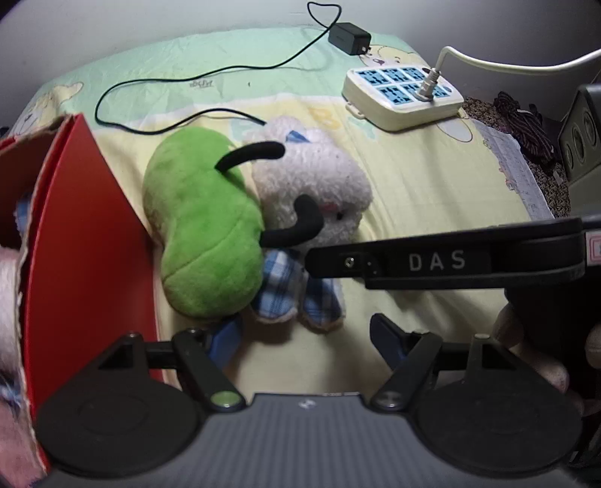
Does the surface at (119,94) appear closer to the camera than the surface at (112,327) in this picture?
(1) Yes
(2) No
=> 2
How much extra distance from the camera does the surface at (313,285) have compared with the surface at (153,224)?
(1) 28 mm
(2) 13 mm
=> 1
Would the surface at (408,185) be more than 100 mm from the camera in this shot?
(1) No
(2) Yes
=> 2
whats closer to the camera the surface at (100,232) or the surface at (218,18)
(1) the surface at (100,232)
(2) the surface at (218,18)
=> 1
